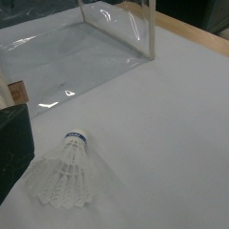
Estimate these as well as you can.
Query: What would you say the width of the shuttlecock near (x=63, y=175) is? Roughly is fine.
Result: Around 6 cm across.
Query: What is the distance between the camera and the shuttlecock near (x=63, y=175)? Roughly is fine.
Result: Approximately 22 cm.
